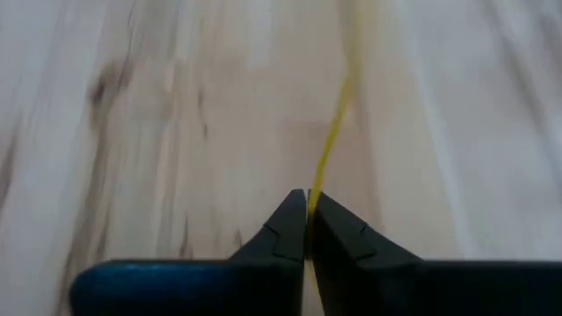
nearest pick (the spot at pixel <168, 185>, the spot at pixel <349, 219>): the spot at pixel <349, 219>
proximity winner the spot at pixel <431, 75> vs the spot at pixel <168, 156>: the spot at pixel <168, 156>
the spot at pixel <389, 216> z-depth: 5 in
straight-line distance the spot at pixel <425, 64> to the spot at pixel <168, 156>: 6 in
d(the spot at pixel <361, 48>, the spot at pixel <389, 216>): 4 in
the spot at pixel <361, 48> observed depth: 7 in
